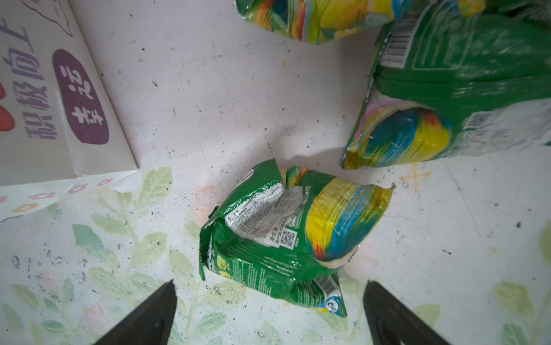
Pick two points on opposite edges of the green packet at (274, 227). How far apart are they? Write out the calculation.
True span ≈ 11.5 cm
Edge pixels: (213, 211), (355, 250)
Span in the image = √((355 - 213)² + (250 - 211)²) = 147 px
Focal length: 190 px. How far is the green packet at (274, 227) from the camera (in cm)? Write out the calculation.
Depth = focal length · true span / span in the image = 190 · 11.5 / 147 = 14.9 cm
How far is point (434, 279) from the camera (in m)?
0.19
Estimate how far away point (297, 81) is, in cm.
17.2
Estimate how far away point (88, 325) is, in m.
0.26
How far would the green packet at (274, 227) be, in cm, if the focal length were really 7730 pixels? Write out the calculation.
Depth = focal length · true span / span in the image = 7730 · 11.5 / 147 = 604.7 cm
